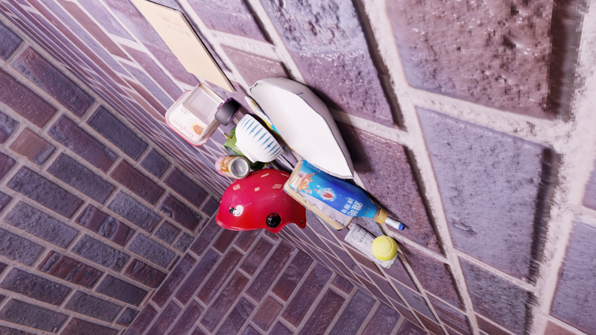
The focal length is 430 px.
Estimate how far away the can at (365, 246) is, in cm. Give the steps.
Edge pixels: (348, 230), (394, 262)
Physical size: about 15.5 cm
Apparent size = sqrt((394 - 348)^2 + (262 - 230)^2) = 56 px
Depth = focal length * physical size / apparent size = 430 * 15.5 / 56 = 119.0 cm
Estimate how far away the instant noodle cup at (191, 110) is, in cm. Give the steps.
Edge pixels: (214, 92), (179, 135)
Physical size: about 13.0 cm
Apparent size = sqrt((214 - 179)^2 + (135 - 92)^2) = 55 px
Depth = focal length * physical size / apparent size = 430 * 13.0 / 55 = 101.6 cm
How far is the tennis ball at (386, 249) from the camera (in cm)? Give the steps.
Edge pixels: (371, 248), (397, 248)
Physical size: about 6.7 cm
Apparent size = 397 - 371 = 26 px
Depth = focal length * physical size / apparent size = 430 * 6.7 / 26 = 110.8 cm
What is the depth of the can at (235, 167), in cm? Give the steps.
Edge pixels: (214, 165), (251, 169)
Physical size: about 9.6 cm
Apparent size = sqrt((251 - 214)^2 + (169 - 165)^2) = 37 px
Depth = focal length * physical size / apparent size = 430 * 9.6 / 37 = 111.6 cm
